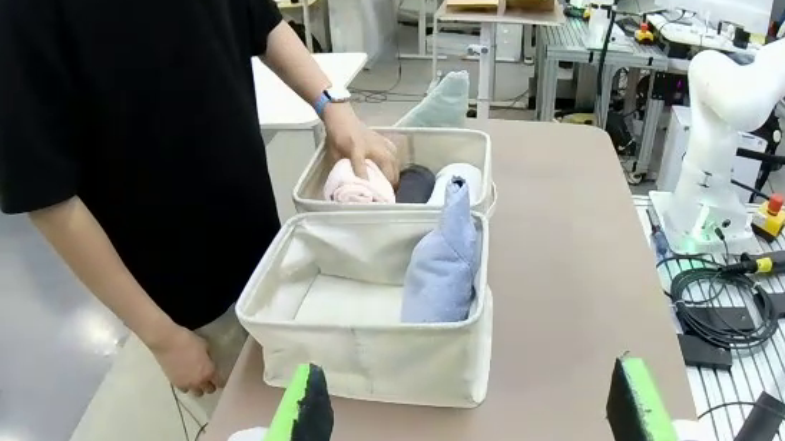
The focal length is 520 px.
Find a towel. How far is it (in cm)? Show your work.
Location: (345, 188)
Opposite edges: (325, 181), (388, 181)
Size in pixels = 388 - 325 = 63 px
Real size: about 9.3 cm
Distance from the camera = focal length * real size / size in pixels = 520 * 9.3 / 63 = 76.8 cm
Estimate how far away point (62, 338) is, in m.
1.743
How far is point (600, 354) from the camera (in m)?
0.659
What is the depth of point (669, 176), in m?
2.474
